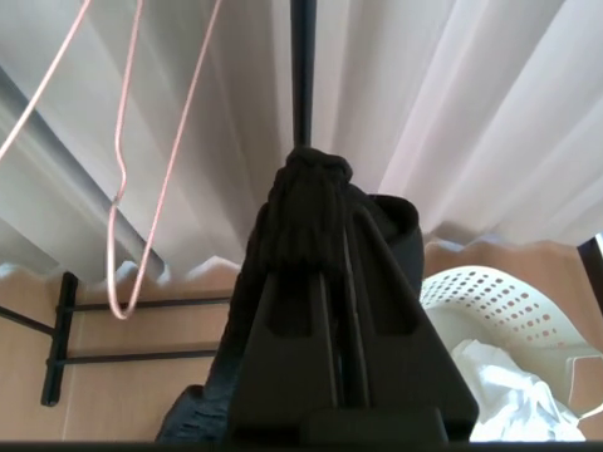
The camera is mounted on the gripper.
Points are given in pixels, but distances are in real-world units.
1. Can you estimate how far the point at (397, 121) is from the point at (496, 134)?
Roughly 0.215 m in a straight line.
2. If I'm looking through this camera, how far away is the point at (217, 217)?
That's 1.035 m.
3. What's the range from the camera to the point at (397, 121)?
It's roughly 0.757 m from the lens.
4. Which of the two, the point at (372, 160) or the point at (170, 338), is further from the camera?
It's the point at (170, 338).
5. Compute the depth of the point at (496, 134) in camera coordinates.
Looks like 0.807 m.
